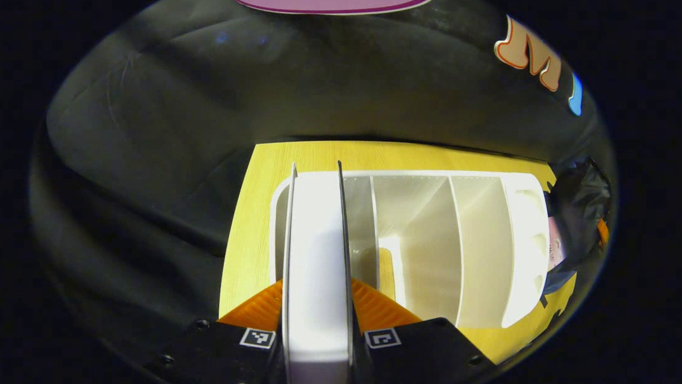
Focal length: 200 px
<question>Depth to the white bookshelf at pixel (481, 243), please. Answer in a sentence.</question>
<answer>The white bookshelf at pixel (481, 243) has a depth from the camera of 219 mm.</answer>
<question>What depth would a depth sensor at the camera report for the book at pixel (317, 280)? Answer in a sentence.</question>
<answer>The book at pixel (317, 280) has a depth from the camera of 97 mm.</answer>
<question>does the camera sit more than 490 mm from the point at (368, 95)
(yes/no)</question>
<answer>no</answer>
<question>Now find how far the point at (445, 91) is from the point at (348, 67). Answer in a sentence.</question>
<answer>The actual distance between the point at (348, 67) and the point at (445, 91) is close to 164 mm.</answer>
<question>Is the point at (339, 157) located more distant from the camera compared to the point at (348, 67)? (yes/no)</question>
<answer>yes</answer>
